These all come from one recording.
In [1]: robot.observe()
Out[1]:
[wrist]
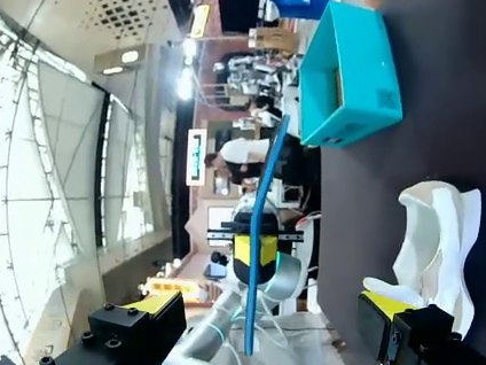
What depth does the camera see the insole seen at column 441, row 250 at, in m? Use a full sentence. The range from the camera to the insole seen at column 441, row 250 is 0.20 m.
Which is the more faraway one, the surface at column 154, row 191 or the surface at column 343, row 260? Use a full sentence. Of the two, the surface at column 154, row 191 and the surface at column 343, row 260, the farther is the surface at column 154, row 191.
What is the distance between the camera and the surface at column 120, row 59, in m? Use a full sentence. In this image, the depth of the surface at column 120, row 59 is roughly 5.49 m.
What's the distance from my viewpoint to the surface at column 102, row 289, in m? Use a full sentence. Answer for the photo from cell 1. The z-distance from the camera to the surface at column 102, row 289 is 4.86 m.
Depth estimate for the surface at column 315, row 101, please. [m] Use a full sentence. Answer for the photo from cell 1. The scene depth at the surface at column 315, row 101 is 0.77 m.
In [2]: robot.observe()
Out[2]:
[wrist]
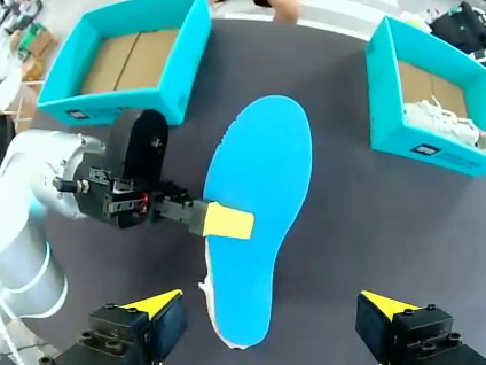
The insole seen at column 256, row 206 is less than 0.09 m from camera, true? no
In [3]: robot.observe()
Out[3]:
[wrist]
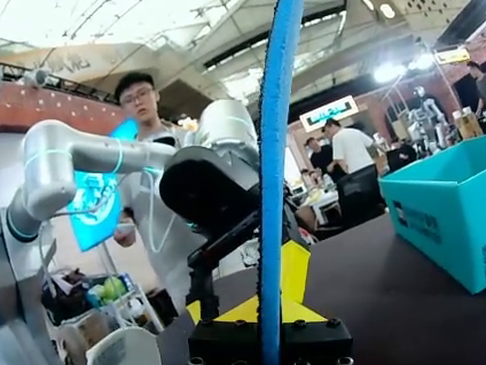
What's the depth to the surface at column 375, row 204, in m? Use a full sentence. The surface at column 375, row 204 sits 1.58 m from the camera.
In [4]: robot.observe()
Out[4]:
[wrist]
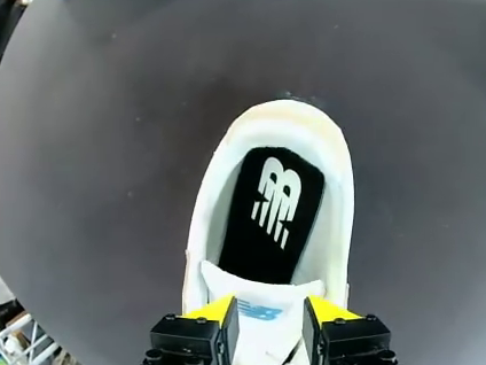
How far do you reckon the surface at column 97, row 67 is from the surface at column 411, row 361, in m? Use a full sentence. The estimated distance from the surface at column 411, row 361 to the surface at column 97, row 67 is 0.54 m.
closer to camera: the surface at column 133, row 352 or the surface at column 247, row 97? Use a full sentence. Weighing the surface at column 133, row 352 against the surface at column 247, row 97 for camera distance, the nearer is the surface at column 247, row 97.
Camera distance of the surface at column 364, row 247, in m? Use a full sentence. The estimated depth of the surface at column 364, row 247 from the camera is 0.19 m.
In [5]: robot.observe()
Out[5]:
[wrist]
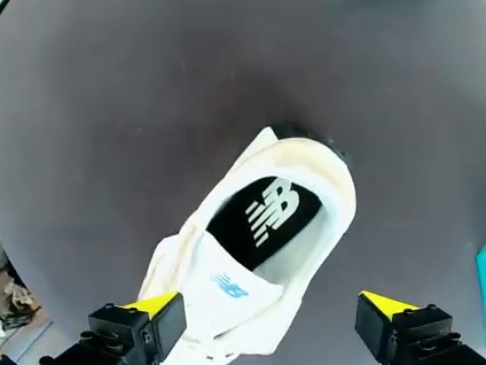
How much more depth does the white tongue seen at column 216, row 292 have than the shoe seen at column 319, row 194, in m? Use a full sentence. The offset in depth of the white tongue seen at column 216, row 292 relative to the shoe seen at column 319, row 194 is 0.03 m.
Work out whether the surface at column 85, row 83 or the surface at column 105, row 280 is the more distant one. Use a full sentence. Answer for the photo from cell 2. Measured from the camera, the farther of the surface at column 85, row 83 and the surface at column 105, row 280 is the surface at column 85, row 83.
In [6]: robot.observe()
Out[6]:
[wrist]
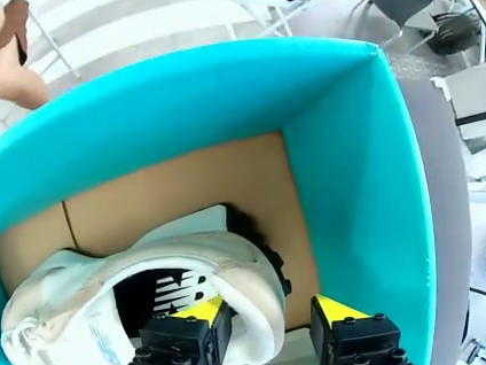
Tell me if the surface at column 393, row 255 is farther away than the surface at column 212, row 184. no
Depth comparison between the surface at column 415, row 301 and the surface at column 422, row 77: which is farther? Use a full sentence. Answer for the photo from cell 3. In terms of distance to the camera, between the surface at column 415, row 301 and the surface at column 422, row 77 the larger belongs to the surface at column 422, row 77.
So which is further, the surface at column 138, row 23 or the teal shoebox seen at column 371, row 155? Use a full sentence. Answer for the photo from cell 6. Of the surface at column 138, row 23 and the teal shoebox seen at column 371, row 155, the more distant from the viewpoint is the surface at column 138, row 23.
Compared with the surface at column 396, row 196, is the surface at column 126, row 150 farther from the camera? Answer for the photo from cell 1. yes
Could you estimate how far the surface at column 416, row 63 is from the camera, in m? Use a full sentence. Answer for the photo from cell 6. The surface at column 416, row 63 sits 1.23 m from the camera.
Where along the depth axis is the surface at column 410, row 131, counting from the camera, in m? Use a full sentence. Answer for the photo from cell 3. Measured from the camera, the surface at column 410, row 131 is 3.83 m away.
